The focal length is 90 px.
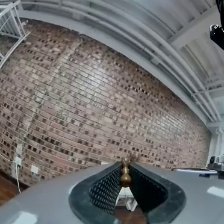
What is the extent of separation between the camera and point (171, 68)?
1356 millimetres

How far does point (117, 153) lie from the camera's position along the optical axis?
1132 mm

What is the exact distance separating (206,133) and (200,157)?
0.849 m

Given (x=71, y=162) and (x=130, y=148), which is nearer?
(x=71, y=162)

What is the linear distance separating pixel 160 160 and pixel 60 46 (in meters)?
2.417

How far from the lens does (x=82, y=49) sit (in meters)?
1.192

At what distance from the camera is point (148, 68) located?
4.937 feet

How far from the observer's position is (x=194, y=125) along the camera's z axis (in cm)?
179.0

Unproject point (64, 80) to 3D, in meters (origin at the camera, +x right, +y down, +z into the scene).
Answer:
(-0.599, -0.389, 1.068)

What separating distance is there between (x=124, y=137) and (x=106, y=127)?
285 millimetres

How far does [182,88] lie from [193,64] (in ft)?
2.084

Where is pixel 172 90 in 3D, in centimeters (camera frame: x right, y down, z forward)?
(126.1, -47.3, 163.5)

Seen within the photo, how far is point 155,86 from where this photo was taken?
4.891ft

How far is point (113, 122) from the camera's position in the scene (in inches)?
46.42

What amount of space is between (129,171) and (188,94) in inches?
103.72

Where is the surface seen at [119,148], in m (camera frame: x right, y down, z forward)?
(0.086, 0.495, 1.148)

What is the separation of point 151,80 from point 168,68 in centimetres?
37.6

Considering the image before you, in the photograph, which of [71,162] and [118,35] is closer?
[71,162]

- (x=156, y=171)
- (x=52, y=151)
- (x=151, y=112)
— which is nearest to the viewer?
(x=156, y=171)

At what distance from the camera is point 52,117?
38.37 inches

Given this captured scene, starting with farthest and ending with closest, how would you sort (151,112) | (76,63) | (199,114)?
(199,114), (151,112), (76,63)

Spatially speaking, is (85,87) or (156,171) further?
(85,87)

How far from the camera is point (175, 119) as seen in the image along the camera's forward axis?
155.7cm
